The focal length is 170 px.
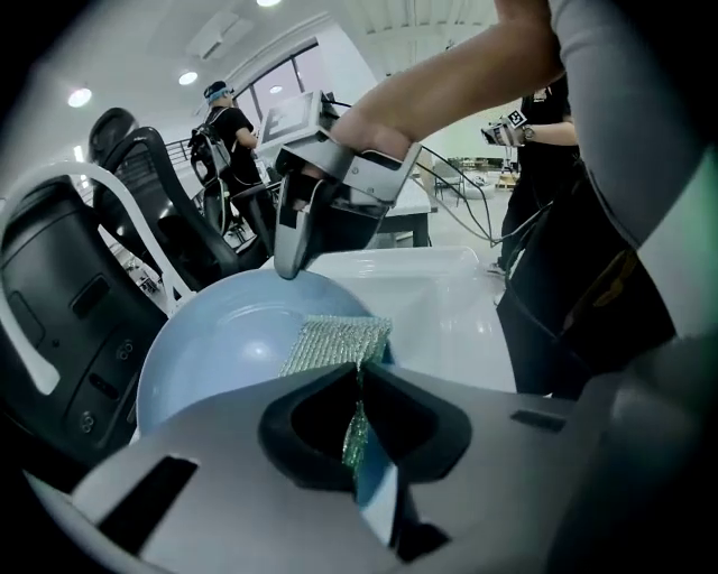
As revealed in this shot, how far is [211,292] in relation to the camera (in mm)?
158

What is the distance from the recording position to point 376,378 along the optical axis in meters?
0.086

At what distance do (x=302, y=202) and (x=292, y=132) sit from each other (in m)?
0.064

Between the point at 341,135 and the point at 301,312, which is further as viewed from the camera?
the point at 301,312

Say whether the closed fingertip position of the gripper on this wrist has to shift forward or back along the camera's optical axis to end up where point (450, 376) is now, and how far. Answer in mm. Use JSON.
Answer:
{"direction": "forward", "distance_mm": 51}

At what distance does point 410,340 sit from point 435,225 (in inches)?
95.21

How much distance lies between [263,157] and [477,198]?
3.595 metres

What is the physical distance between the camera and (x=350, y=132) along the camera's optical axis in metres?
0.117

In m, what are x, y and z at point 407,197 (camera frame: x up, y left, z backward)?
(0.350, -0.205, -0.640)

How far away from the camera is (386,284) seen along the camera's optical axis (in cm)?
29.1

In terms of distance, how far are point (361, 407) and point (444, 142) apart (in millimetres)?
4263

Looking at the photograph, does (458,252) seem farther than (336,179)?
Yes

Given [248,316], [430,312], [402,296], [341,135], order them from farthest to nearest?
[402,296] > [430,312] > [248,316] > [341,135]

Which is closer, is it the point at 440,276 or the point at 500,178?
the point at 440,276

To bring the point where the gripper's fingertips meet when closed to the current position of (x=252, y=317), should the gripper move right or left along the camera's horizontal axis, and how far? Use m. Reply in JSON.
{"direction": "left", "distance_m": 0.129}

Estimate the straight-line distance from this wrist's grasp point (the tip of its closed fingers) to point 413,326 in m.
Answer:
0.130

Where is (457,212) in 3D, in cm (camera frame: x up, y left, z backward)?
(110.8, -156.2, -233.3)

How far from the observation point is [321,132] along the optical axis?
10.7 centimetres

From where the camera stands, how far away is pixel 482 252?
1.599 m

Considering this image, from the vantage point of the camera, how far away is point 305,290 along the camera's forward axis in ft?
0.597

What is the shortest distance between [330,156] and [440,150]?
4095 mm

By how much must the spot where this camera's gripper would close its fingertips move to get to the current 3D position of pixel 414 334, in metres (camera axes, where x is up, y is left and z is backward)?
(-0.016, -0.067, -0.103)

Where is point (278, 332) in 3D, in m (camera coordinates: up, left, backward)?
(-0.056, 0.088, -0.175)

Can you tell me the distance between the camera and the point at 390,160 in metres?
0.130

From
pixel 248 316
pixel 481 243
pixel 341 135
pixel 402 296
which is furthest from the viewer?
pixel 481 243

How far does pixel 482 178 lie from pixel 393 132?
12.458 ft

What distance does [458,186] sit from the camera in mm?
2523
